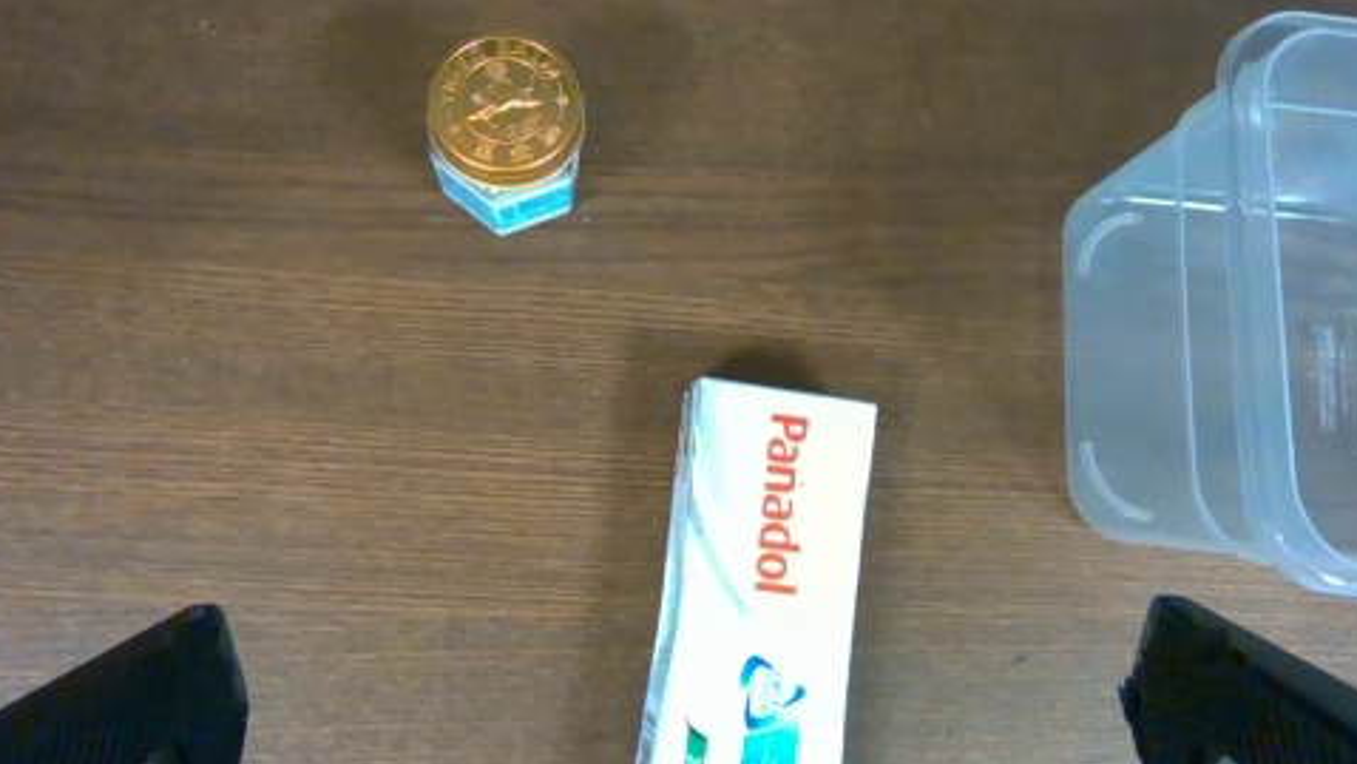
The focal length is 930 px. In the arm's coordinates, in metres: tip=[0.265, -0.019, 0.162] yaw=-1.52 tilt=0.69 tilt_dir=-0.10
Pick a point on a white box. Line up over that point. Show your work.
White box: at (739, 754)
Going straight down, the gripper lands at: (615, 578)
Error right in the image ≈ 0.031 m
Error up in the image ≈ -0.042 m
Image right, in the arm's axes = (cos(yaw), sin(yaw)) = (cos(-1.52), sin(-1.52)) = (0.051, -0.999)
Image up, in the arm's axes = (-sin(yaw), cos(yaw)) = (0.999, 0.051)
Move = error right × image right + error up × image up = 0.031 × (0.051, -0.999) + (-0.042) × (0.999, 0.051) = (-0.040, -0.033) m
Goal = tip + move = (0.265, -0.019) + (-0.040, -0.033) = (0.225, -0.052) m
Distance to move = √((-0.040)² + (-0.033)²) = 0.052 m
Lined up already (within 0.02 m)? 0.052 ≥ 0.02, so no
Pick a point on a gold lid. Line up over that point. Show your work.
Gold lid: at (506, 106)
Going straight down, the gripper lands at: (615, 578)
Error right in the image ≈ -0.034 m
Error up in the image ≈ 0.118 m
Image right, in the arm's axes = (cos(yaw), sin(yaw)) = (cos(-1.52), sin(-1.52)) = (0.051, -0.999)
Image up, in the arm's axes = (-sin(yaw), cos(yaw)) = (0.999, 0.051)
Move = error right × image right + error up × image up = -0.034 × (0.051, -0.999) + 0.118 × (0.999, 0.051) = (0.116, 0.040) m
Goal = tip + move = (0.265, -0.019) + (0.116, 0.040) = (0.381, 0.021) m
Distance to move = √(0.116² + 0.040²) = 0.123 m
Lined up already (within 0.02 m)? 0.123 ≥ 0.02, so no
